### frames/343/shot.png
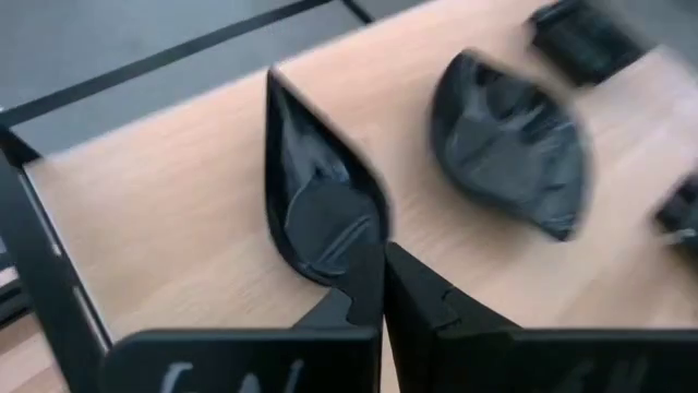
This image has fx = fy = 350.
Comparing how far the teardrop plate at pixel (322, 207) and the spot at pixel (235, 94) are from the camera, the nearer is the teardrop plate at pixel (322, 207).
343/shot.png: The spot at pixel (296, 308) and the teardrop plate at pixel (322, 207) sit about 0.04 m from each other.
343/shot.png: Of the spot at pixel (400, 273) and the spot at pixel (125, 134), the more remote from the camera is the spot at pixel (125, 134).
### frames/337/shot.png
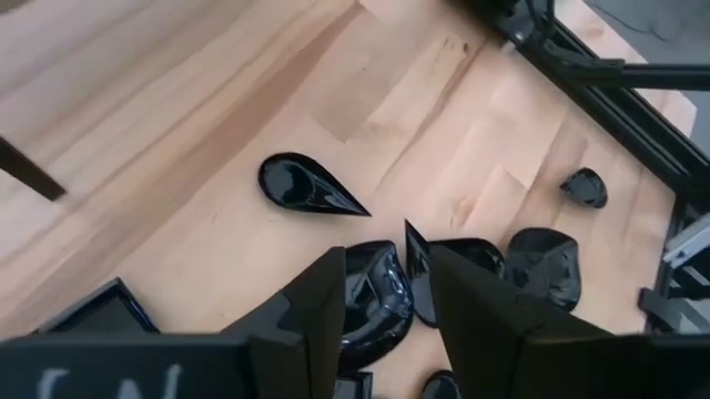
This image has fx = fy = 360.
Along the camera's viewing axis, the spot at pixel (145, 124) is 0.28 m out.
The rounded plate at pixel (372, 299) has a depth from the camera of 0.28 m.
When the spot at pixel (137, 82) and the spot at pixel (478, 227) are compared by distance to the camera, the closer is the spot at pixel (137, 82).
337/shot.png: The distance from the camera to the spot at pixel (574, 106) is 0.46 m.
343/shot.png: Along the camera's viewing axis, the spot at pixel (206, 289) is 0.14 m out.
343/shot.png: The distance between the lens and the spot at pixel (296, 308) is 0.15 m.
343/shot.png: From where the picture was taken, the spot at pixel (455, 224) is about 0.17 m away.
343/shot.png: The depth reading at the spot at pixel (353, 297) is 0.07 m.
